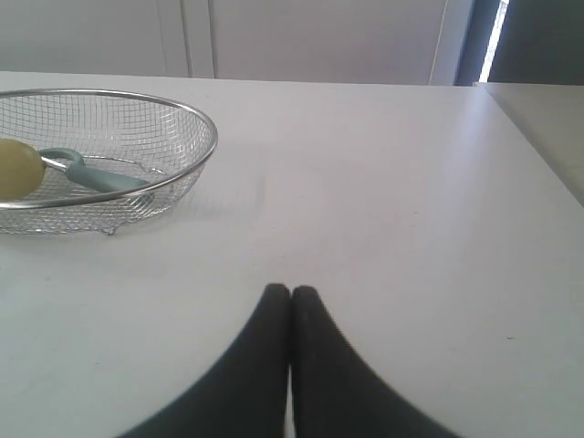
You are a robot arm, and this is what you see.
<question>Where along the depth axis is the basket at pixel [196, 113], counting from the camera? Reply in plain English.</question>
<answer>The basket at pixel [196, 113] is at a depth of 45.2 centimeters.</answer>
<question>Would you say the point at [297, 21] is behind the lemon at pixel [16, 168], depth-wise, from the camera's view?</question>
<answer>Yep.</answer>
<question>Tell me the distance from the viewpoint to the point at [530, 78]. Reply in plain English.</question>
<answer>Along the camera's viewing axis, the point at [530, 78] is 82.3 centimeters out.</answer>
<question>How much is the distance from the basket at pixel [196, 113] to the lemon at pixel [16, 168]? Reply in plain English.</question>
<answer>A straight line from the basket at pixel [196, 113] to the lemon at pixel [16, 168] would be 16.8 centimeters long.</answer>
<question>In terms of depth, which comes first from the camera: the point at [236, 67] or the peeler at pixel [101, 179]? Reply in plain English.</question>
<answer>Looking at the point at [236, 67] and the peeler at pixel [101, 179], the camera sits closer to the peeler at pixel [101, 179].</answer>
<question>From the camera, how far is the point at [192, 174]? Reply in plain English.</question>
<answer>From the viewpoint of this photo, the point at [192, 174] is 38.2 centimeters away.</answer>
